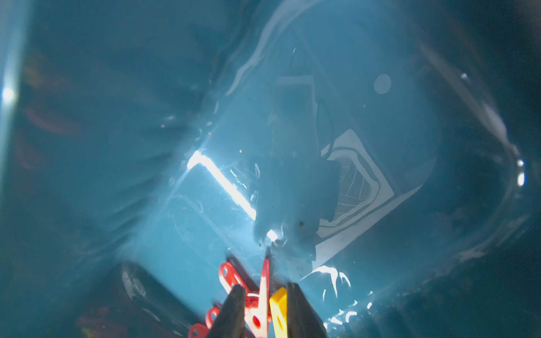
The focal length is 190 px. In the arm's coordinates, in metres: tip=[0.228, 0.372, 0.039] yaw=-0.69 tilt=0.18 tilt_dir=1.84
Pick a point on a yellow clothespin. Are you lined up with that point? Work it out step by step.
Yellow clothespin: at (277, 304)
Going straight down, the gripper lands at: (272, 254)
Offset right in the image ≈ 0.005 m
Offset up in the image ≈ -0.018 m
Image right, in the arm's axes = (cos(yaw), sin(yaw)) = (cos(-0.69), sin(-0.69)) = (0.771, -0.637)
Image up, in the arm's axes = (-sin(yaw), cos(yaw)) = (0.637, 0.771)
Move = offset right * image right + offset up * image up = 0.005 * (0.771, -0.637) + (-0.018) * (0.637, 0.771) = (-0.008, -0.017) m
Target = tip + move = (0.228, 0.372) + (-0.008, -0.017) = (0.220, 0.355) m
Length of the move = sqrt((-0.008)^2 + (-0.017)^2) = 0.019 m
Lined up (within 0.02 m)? 0.019 < 0.02, so yes
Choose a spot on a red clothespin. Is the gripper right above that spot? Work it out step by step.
Red clothespin: at (259, 304)
Going straight down, the gripper lands at: (272, 254)
Offset right in the image ≈ -0.006 m
Offset up in the image ≈ -0.022 m
Image right, in the arm's axes = (cos(yaw), sin(yaw)) = (cos(-0.69), sin(-0.69)) = (0.771, -0.637)
Image up, in the arm's axes = (-sin(yaw), cos(yaw)) = (0.637, 0.771)
Move = offset right * image right + offset up * image up = -0.006 * (0.771, -0.637) + (-0.022) * (0.637, 0.771) = (-0.019, -0.013) m
Target = tip + move = (0.228, 0.372) + (-0.019, -0.013) = (0.209, 0.359) m
Length of the move = sqrt((-0.019)^2 + (-0.013)^2) = 0.023 m
Lined up (within 0.02 m)? 0.023 >= 0.02, so no
